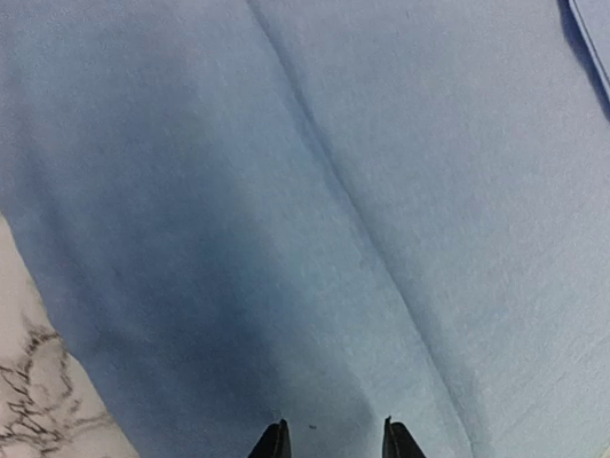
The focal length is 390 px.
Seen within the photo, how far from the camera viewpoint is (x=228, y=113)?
95mm

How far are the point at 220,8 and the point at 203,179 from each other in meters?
0.047

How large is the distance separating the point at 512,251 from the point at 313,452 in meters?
0.094

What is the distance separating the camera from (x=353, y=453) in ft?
0.359

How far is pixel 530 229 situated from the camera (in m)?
0.121

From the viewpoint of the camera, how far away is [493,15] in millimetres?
113

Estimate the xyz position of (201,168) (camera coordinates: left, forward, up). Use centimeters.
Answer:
(2.6, 9.5, 1.5)

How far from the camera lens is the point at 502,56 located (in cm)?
11.5

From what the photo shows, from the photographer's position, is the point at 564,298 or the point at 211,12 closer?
the point at 211,12

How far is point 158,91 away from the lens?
91 millimetres

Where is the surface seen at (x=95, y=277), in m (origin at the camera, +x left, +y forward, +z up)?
(0.055, 0.091, -0.012)

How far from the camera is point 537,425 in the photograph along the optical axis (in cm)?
13.1

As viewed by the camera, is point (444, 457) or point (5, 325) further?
point (444, 457)

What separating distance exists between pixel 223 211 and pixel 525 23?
0.130 metres

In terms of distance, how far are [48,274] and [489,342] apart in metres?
0.140

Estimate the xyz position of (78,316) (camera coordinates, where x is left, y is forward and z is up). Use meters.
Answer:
(0.062, 0.091, -0.023)

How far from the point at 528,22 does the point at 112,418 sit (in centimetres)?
19.7

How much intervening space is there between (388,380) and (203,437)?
0.195 feet

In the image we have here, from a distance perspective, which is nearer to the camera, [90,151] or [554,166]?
[90,151]

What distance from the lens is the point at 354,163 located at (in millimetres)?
104

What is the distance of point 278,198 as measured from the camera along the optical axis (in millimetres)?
100
